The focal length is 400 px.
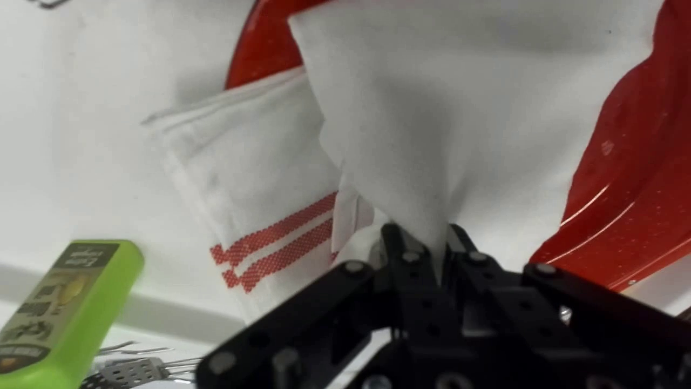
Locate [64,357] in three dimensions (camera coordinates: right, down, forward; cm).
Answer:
(-12.8, 7.4, 18.0)

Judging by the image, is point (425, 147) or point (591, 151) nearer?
point (425, 147)

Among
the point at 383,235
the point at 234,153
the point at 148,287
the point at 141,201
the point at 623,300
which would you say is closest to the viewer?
the point at 623,300

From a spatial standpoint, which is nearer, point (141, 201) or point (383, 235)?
point (383, 235)

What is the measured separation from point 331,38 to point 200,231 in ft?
0.468

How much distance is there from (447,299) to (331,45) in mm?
107

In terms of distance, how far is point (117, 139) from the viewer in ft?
0.639

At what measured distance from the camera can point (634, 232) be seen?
23.2 cm

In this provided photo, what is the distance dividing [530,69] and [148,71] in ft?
0.536

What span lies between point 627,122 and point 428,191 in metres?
0.119

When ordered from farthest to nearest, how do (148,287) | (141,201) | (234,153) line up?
(148,287), (141,201), (234,153)

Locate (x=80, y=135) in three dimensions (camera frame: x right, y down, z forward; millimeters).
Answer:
(-129, -29, 192)

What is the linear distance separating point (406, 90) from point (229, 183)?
3.75 inches

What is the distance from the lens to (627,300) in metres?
0.109

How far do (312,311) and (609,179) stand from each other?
19.4 cm

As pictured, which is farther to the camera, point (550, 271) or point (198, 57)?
point (198, 57)

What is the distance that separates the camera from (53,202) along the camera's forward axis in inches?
8.56

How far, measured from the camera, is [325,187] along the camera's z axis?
0.197 meters

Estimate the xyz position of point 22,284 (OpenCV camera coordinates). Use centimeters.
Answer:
(-19.7, 5.4, 24.2)

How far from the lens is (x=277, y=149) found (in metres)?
0.189

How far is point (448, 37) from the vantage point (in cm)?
15.8

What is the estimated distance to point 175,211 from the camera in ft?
0.745

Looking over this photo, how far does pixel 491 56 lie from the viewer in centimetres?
16.1
